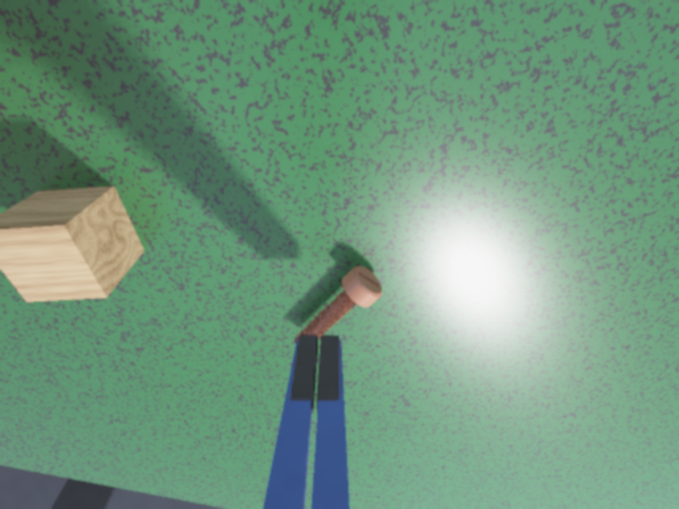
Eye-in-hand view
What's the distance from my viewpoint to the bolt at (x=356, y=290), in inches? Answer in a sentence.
The z-distance from the camera to the bolt at (x=356, y=290) is 5.2in.

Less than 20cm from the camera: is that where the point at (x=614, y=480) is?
No

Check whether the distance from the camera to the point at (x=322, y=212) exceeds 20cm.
No

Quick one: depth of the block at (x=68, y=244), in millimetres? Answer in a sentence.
Relative to the camera, the block at (x=68, y=244) sits at a depth of 103mm.

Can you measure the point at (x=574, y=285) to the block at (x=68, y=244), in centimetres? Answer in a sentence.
The distance from the point at (x=574, y=285) to the block at (x=68, y=244) is 18.7cm.

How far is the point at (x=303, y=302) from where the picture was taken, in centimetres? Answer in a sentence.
From the lens, the point at (x=303, y=302) is about 15.4cm away.

